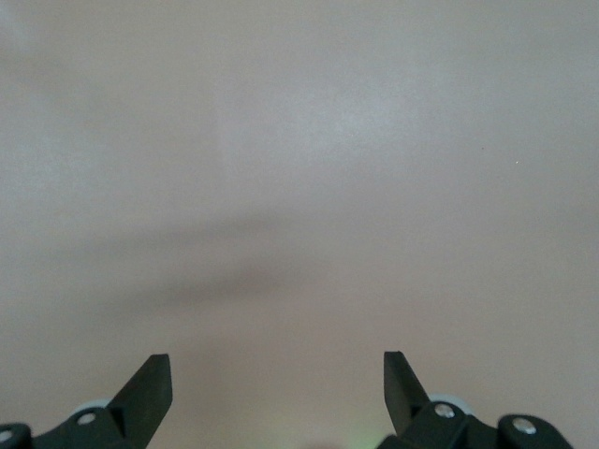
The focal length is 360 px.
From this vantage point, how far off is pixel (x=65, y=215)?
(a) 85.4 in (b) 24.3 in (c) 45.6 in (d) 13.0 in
b
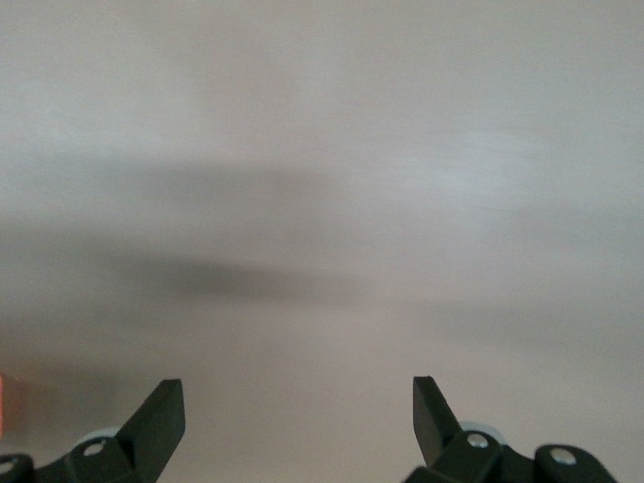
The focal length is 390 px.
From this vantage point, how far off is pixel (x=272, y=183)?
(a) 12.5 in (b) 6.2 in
a
